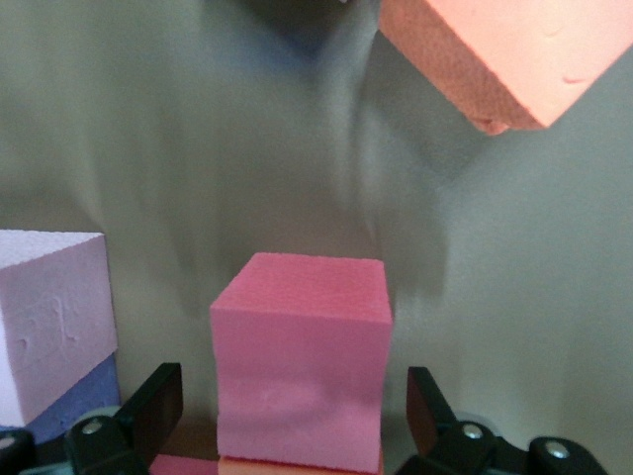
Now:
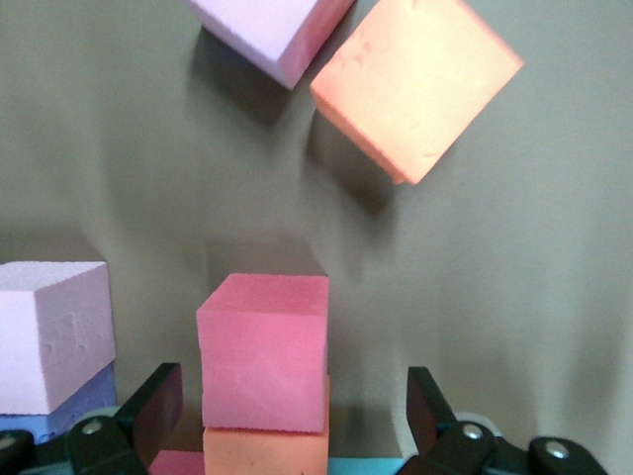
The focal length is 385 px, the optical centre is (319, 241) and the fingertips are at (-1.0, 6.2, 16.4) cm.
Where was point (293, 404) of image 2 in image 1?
[338, 433]
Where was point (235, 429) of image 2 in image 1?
[261, 462]
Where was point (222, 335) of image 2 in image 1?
[244, 341]
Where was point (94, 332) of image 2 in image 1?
[87, 320]
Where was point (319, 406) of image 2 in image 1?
[375, 438]
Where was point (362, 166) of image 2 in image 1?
[437, 112]
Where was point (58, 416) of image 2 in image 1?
[40, 425]
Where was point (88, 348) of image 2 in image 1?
[79, 340]
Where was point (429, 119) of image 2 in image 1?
[582, 18]
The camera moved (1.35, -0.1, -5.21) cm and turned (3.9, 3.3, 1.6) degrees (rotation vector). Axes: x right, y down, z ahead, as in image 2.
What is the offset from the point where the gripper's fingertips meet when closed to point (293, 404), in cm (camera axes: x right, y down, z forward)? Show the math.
Same point in image 1: (338, 433)
Lens distortion: small
Corrected for the turn = (338, 433) rotated by (-3.9, -3.3, -1.6) degrees = (322, 466)
Shift in y = 466 - 404 = 62 px
Pixels from centre = 466 - 241 = 225 px
Depth = (focal length × move down - pixels from centre × move ahead) / shift = (385 × (-0.1) - 225 × (-5.21)) / 62 = (-38.5 - (-1172.25)) / 62 = 1133.75 / 62 = 18.3 cm
Right of the camera = (x - centre x) × depth / focal length = (293 - 319) × 18.3 / 385 = -1.2 cm
Down from the camera = (y - centre y) × depth / focal length = (404 - 241) × 18.3 / 385 = 7.7 cm
From the fingertips = (right, down, depth) - fingertips = (-1.2, 7.7, 18.3) - (-1.0, 6.2, 16.4) = (-0.2, 1.5, 1.9) cm
Between the fingers? no
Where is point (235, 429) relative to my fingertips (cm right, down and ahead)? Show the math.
Same point in image 1: (261, 462)
Lens distortion: small
Corrected for the turn = (261, 462) rotated by (-3.9, -3.3, -1.6) degrees = (242, 503)
Shift in y = 503 - 429 = 74 px
Pixels from centre = 503 - 241 = 262 px
Depth = (focal length × move down - pixels from centre × move ahead) / shift = (385 × (-0.1) - 262 × (-5.21)) / 74 = (-38.5 - (-1365.02)) / 74 = 1326.52 / 74 = 17.9 cm
Right of the camera = (x - centre x) × depth / focal length = (235 - 319) × 17.9 / 385 = -3.9 cm
Down from the camera = (y - centre y) × depth / focal length = (429 - 241) × 17.9 / 385 = 8.7 cm
From the fingertips = (right, down, depth) - fingertips = (-3.9, 8.7, 17.9) - (-1.0, 6.2, 16.4) = (-2.9, 2.5, 1.5) cm
Between the fingers? no
